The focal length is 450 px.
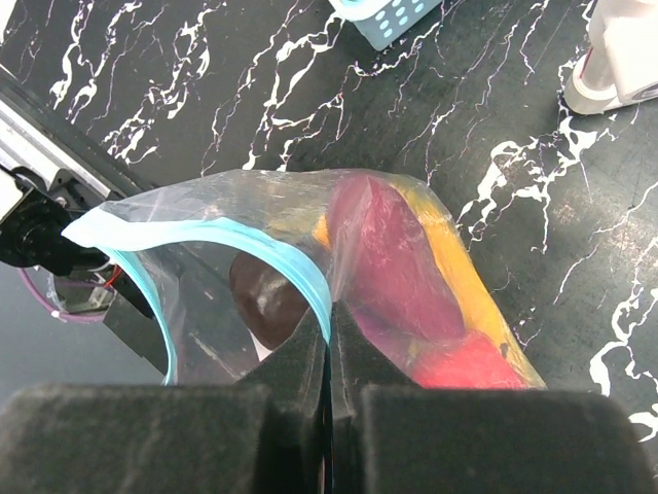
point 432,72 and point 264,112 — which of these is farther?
point 264,112

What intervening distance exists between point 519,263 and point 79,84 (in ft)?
1.620

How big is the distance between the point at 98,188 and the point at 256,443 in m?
0.528

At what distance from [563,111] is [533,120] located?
2.2cm

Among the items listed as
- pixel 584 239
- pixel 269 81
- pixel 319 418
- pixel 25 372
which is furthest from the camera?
pixel 25 372

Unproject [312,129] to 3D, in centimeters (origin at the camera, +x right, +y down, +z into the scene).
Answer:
(-1.5, -10.6, 40.3)

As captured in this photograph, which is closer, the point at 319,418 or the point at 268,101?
the point at 319,418

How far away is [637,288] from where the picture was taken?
318mm

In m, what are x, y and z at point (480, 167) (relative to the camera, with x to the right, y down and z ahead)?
(0.121, -0.063, 0.354)

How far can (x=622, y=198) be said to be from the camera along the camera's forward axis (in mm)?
321

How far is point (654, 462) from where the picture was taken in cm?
31.5

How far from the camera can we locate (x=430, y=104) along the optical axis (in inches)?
14.45

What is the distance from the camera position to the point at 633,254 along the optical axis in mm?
318

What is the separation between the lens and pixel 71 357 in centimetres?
50.7

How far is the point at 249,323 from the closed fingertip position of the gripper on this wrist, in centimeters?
5.7

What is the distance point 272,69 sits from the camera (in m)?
0.416

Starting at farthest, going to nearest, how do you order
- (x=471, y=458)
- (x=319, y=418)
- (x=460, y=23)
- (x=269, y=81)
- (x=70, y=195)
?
(x=70, y=195) > (x=269, y=81) > (x=460, y=23) > (x=319, y=418) > (x=471, y=458)

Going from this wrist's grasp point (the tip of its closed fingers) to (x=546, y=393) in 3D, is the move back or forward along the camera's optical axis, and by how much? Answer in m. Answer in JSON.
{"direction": "back", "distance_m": 0.115}

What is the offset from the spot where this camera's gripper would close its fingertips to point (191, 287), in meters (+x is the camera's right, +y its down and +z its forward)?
(-0.055, -0.004, 0.032)

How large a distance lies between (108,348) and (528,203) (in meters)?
0.446

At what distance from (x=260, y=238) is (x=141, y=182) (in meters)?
0.389

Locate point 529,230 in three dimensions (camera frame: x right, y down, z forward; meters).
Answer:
(0.156, -0.013, 0.342)

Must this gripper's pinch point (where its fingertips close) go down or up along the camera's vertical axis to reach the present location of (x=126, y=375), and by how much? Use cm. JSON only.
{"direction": "down", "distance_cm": 11.7}

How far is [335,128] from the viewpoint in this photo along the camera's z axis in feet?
1.296

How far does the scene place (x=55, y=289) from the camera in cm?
51.3

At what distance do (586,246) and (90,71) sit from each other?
0.520m

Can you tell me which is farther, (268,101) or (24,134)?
(24,134)
